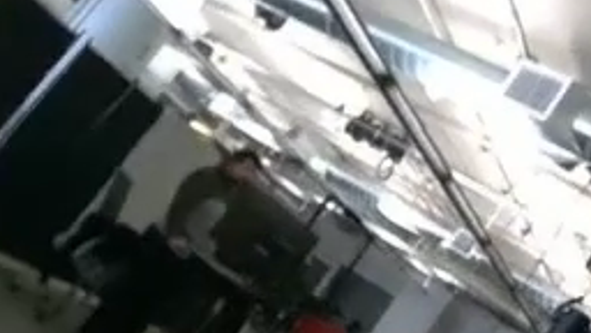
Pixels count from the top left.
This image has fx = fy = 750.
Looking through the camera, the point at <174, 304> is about 4.55m away.
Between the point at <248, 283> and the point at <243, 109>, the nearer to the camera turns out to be the point at <248, 283>.
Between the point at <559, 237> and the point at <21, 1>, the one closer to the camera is the point at <21, 1>.
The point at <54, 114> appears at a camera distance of 4.45m.
